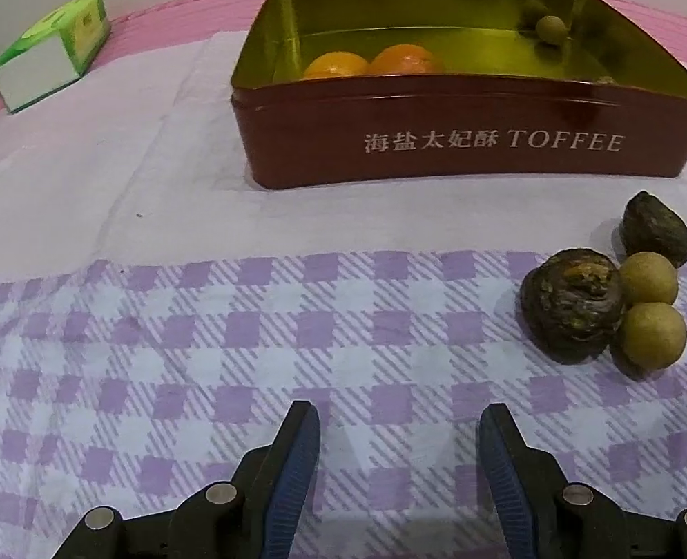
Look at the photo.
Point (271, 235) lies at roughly 17.2 centimeters from the camera.
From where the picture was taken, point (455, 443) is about 11.8 centimeters away.
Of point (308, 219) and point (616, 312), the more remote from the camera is point (308, 219).
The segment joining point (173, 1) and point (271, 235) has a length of 43.6 centimeters.
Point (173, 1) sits 40.5 centimeters from the camera.
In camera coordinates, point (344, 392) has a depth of 13.1 centimeters.
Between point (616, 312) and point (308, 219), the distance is 12.3 centimeters.
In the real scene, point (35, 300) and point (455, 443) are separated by 19.4 centimeters, point to point.
